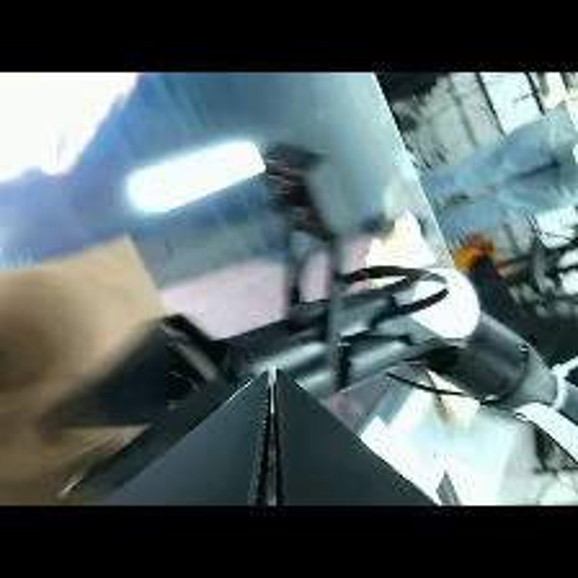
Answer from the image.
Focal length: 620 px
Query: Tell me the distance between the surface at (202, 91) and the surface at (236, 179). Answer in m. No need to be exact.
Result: 0.11 m.
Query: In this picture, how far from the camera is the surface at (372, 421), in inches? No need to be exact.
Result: 33 in.
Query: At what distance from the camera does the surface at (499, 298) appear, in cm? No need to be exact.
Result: 225 cm.
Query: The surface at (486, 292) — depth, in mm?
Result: 2299 mm.
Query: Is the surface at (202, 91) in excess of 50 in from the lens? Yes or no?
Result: No.
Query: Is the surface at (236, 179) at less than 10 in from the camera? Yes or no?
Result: No.
